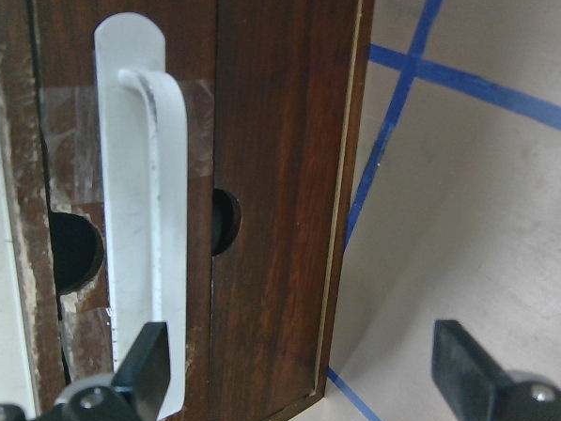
The distance from the fingertips to the handle near (154,211) is 70 mm.
